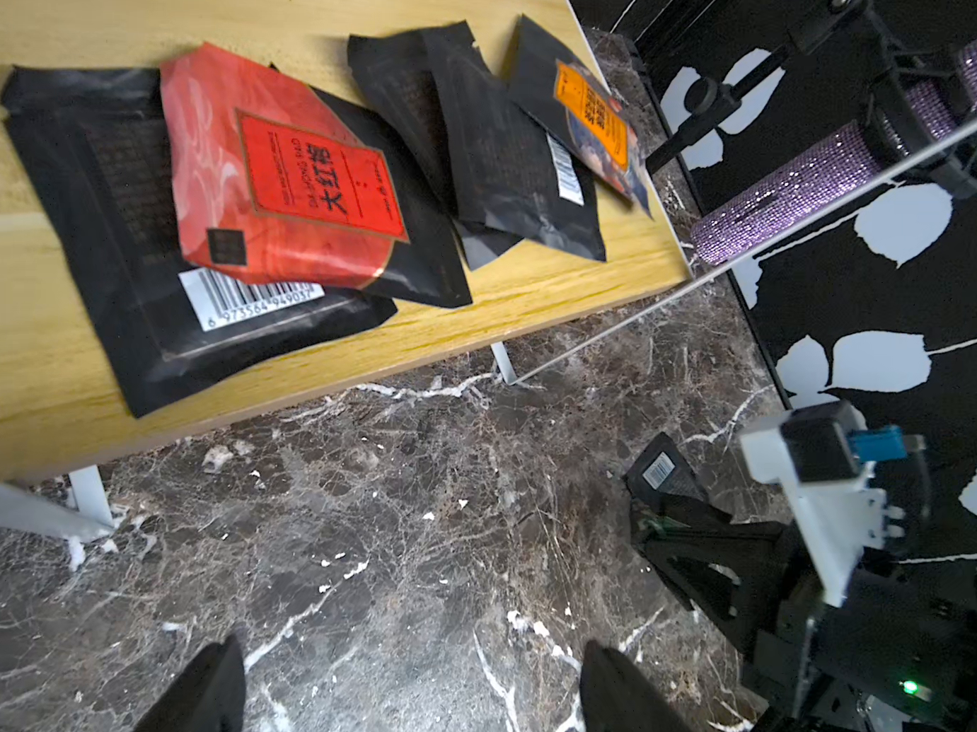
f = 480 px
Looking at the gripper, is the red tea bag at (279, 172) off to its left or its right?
left
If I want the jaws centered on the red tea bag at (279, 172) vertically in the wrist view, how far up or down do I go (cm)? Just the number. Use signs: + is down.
-8.1
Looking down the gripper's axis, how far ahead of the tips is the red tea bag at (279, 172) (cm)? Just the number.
8.6
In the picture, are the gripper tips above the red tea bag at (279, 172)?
no
